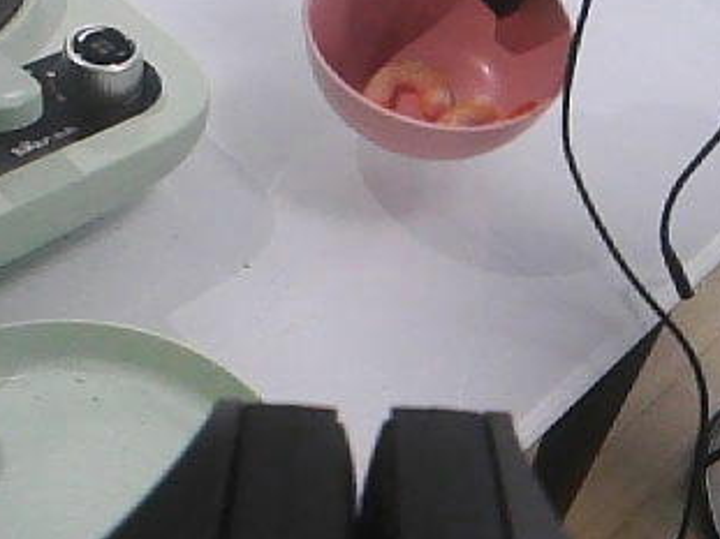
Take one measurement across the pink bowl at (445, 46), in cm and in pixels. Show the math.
Actual size ≈ 13.4 cm
Edge pixels: (309, 46), (566, 46)
Size in pixels = 566 − 309 = 257 px
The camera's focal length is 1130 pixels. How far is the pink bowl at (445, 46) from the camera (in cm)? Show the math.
Depth = focal length × actual size / size in pixels = 1130 × 13.4 / 257 = 58.9 cm
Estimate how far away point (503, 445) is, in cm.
10.5
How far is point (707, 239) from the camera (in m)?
0.60
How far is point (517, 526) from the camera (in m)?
0.09
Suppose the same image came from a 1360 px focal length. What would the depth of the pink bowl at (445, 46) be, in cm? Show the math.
Depth = focal length × actual size / size in pixels = 1360 × 13.4 / 257 = 70.9 cm
